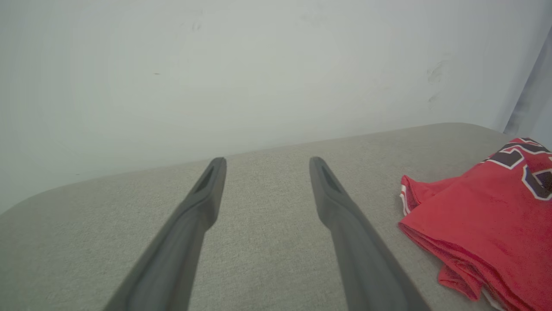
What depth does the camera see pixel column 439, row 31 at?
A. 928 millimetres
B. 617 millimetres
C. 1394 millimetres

B

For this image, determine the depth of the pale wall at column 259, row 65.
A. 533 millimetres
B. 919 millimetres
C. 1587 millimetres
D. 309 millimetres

A

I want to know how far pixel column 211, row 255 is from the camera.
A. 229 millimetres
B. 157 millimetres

A

